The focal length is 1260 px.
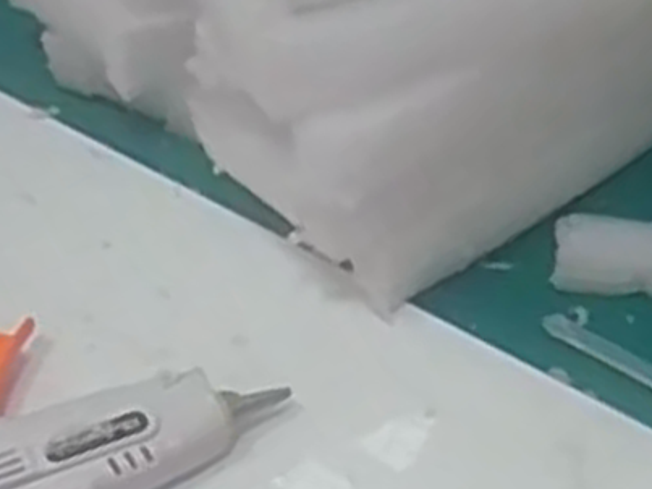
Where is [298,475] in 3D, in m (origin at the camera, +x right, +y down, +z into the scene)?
(-0.009, 0.076, 0.422)

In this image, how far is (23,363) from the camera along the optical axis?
0.452 meters

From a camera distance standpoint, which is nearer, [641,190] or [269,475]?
[269,475]

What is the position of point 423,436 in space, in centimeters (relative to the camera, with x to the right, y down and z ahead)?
(3.4, 6.6, 43.5)

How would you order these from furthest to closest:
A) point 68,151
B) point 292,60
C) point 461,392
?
point 68,151 → point 461,392 → point 292,60

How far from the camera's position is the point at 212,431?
41.7cm

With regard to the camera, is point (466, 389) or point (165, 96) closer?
point (466, 389)

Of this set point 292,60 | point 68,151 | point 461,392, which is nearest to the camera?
point 292,60

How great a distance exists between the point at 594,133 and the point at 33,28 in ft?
0.809

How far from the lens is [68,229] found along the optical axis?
496 millimetres

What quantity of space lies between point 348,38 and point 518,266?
140 millimetres

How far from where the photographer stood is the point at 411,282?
1.540ft

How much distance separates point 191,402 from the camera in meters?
0.421

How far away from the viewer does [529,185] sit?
1.569 feet

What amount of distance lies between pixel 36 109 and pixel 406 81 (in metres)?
0.196

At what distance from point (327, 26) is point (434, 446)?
0.147 meters

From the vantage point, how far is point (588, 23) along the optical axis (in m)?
0.442

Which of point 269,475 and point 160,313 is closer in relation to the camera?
point 269,475

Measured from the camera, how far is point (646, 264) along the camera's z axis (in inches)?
19.20

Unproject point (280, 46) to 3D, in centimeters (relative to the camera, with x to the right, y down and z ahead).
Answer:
(-1.4, -6.2, 39.3)

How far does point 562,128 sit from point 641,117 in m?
0.066

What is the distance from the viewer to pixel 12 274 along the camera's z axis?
483 millimetres

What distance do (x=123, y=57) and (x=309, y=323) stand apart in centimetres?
13.4
